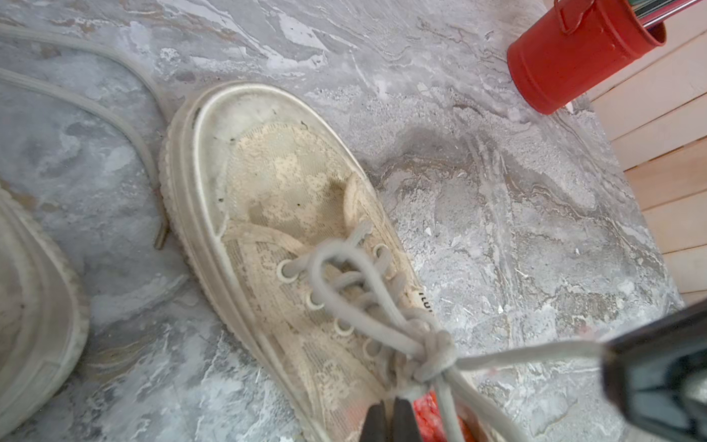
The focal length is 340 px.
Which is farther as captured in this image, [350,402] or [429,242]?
[429,242]

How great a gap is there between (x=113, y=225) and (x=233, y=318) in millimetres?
72

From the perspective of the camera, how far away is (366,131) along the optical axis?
0.247 m

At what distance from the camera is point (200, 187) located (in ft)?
0.465

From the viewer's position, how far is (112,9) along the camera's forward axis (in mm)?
195

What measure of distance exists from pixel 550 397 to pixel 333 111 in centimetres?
26.6

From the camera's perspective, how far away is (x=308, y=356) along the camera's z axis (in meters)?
0.136

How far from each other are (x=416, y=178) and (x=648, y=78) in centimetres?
44.8

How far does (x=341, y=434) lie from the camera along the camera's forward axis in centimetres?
13.5

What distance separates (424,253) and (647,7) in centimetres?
28.8

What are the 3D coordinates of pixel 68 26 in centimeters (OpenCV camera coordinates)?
(-13.8, -9.0, 18.4)

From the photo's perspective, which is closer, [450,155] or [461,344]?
[461,344]

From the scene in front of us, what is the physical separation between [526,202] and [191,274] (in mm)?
282

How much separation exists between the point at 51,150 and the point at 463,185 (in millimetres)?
251

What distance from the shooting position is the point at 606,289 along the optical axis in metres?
0.332

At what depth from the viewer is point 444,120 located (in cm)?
28.9

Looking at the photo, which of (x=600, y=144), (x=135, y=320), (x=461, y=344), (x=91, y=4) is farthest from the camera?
(x=600, y=144)

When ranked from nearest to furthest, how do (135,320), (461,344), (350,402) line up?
(350,402) < (135,320) < (461,344)

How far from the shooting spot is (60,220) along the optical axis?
0.525ft

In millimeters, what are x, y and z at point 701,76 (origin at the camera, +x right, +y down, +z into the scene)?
(458, -178, 399)

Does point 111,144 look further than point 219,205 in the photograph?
Yes

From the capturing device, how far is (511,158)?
31.7 cm

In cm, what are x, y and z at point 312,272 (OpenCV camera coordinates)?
(-1.6, 2.0, 14.0)
